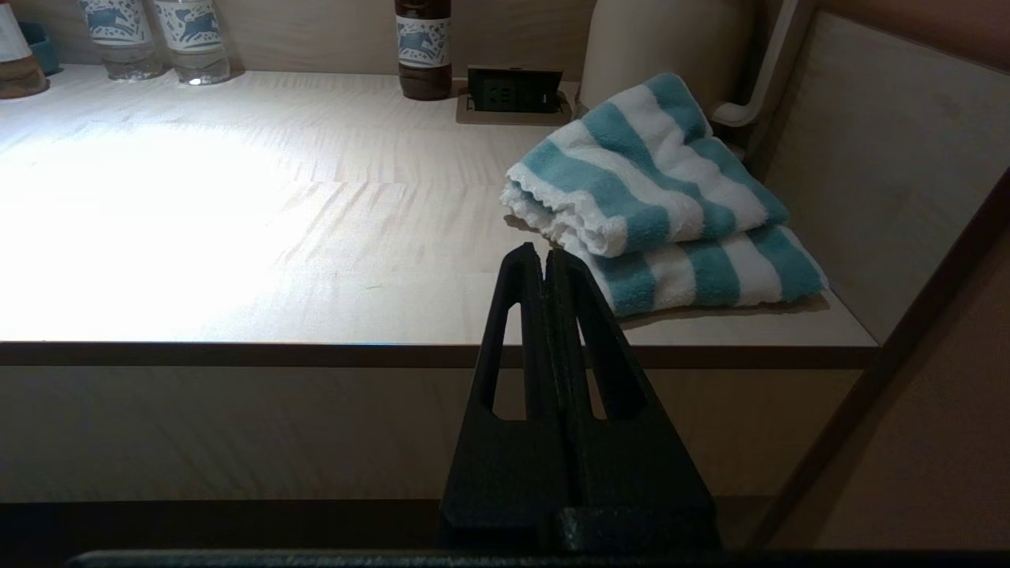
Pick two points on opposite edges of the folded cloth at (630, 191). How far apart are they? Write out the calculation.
Real span: about 17.6 cm
Edges: (573, 121), (724, 306)
Span in the image = sqrt((724 - 573)^2 + (306 - 121)^2) = 239 px
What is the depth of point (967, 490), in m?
0.278
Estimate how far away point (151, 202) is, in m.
0.408
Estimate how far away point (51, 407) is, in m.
0.307
